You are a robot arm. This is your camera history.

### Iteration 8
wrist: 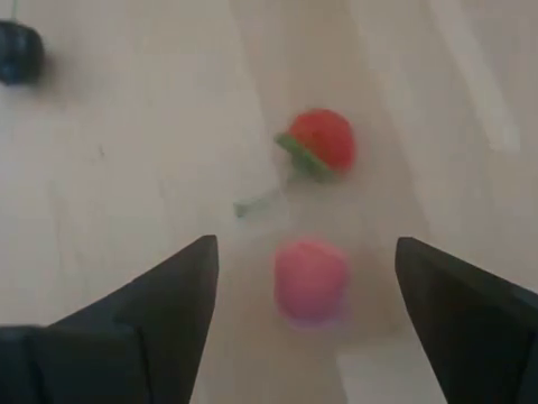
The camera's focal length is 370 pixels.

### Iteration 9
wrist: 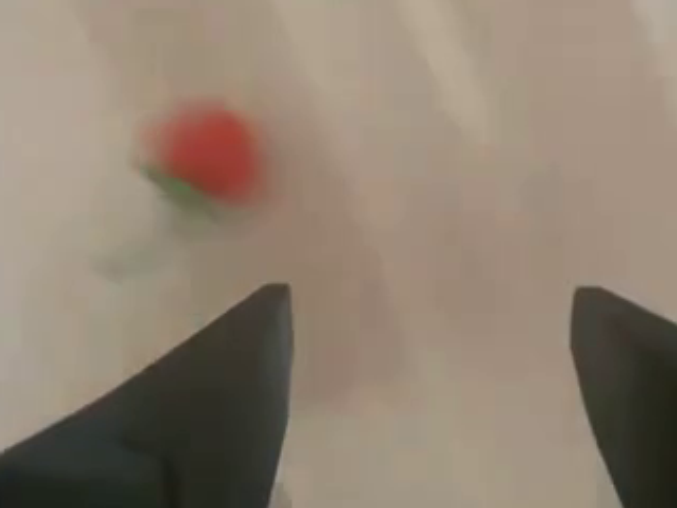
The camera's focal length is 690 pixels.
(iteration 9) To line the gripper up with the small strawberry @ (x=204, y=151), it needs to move 2.1 inches to the left.
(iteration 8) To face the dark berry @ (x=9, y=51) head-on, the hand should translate 4.6 inches to the left and 2.4 inches up.
